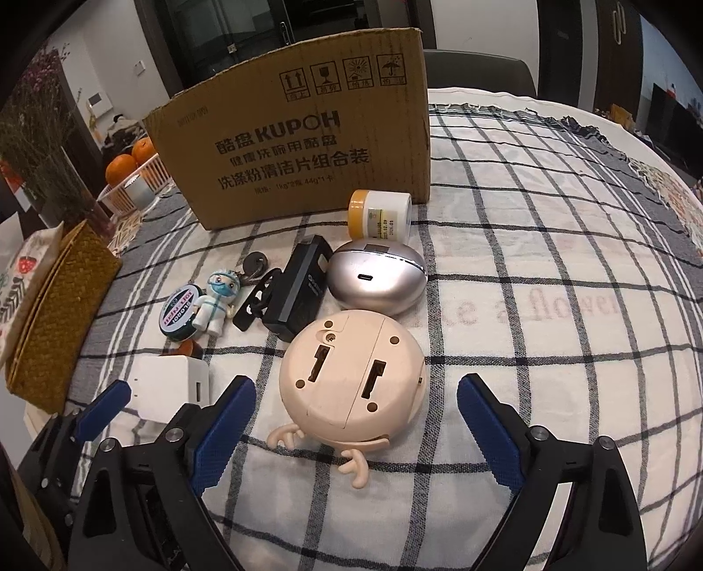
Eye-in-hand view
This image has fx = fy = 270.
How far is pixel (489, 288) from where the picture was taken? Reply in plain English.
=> From the viewpoint of this photo, pixel (489, 288) is 16.3 centimeters away.
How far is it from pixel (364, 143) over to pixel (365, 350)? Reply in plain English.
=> distance from pixel (364, 143) to pixel (365, 350) is roughly 14.8 centimeters
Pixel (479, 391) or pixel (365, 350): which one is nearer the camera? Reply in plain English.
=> Of pixel (365, 350) and pixel (479, 391), the one nearer the lens is pixel (479, 391).
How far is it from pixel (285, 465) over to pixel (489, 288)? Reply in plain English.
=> As the crow flies, pixel (285, 465) to pixel (489, 288) is 16.4 centimeters.
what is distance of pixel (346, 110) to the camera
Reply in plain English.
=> From the viewpoint of this photo, pixel (346, 110) is 15.2 centimeters away.
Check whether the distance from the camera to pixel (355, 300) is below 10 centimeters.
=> no
